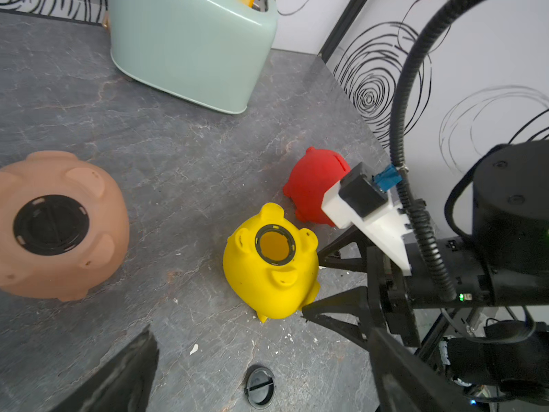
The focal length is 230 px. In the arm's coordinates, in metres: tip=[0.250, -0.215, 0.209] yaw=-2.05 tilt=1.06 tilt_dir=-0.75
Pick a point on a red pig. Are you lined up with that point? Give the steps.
Red pig: at (313, 185)
Where the gripper would land, going straight down: (182, 348)
Error right in the picture ≈ 0.146 m
Error up in the picture ≈ 0.198 m
Picture right, in the arm's axes = (cos(yaw), sin(yaw)) = (cos(-2.05), sin(-2.05)) = (-0.461, -0.887)
Picture up, in the arm's axes = (-sin(yaw), cos(yaw)) = (0.887, -0.461)
Move = error right × picture right + error up × picture up = 0.146 × (-0.461, -0.887) + 0.198 × (0.887, -0.461) = (0.108, -0.221) m
Target = tip + move = (0.250, -0.215) + (0.108, -0.221) = (0.358, -0.436) m
Distance to move = √(0.108² + (-0.221)²) = 0.246 m
Lined up (within 0.02 m)? 0.246 ≥ 0.02, so no
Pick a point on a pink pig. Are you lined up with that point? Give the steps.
Pink pig: at (49, 228)
Where the gripper would land, going straight down: (182, 348)
Error right in the picture ≈ -0.125 m
Error up in the picture ≈ 0.073 m
Picture right, in the arm's axes = (cos(yaw), sin(yaw)) = (cos(-2.05), sin(-2.05)) = (-0.461, -0.887)
Picture up, in the arm's axes = (-sin(yaw), cos(yaw)) = (0.887, -0.461)
Move = error right × picture right + error up × picture up = -0.125 × (-0.461, -0.887) + 0.073 × (0.887, -0.461) = (0.122, 0.077) m
Target = tip + move = (0.250, -0.215) + (0.122, 0.077) = (0.372, -0.138) m
Distance to move = √(0.122² + 0.077²) = 0.144 m
Lined up (within 0.02 m)? 0.144 ≥ 0.02, so no
